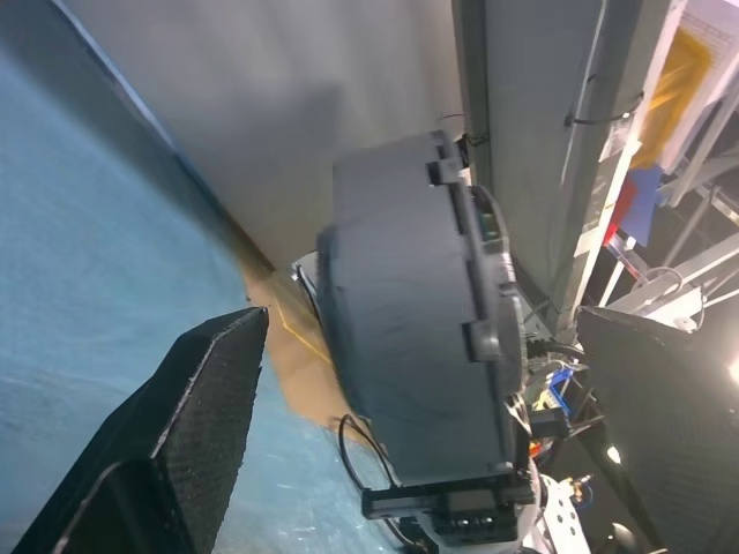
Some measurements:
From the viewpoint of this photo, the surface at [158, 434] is 6 cm away.
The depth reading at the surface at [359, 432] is 72 cm.
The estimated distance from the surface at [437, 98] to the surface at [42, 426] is 67 cm.
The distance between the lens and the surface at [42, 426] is 18 cm.
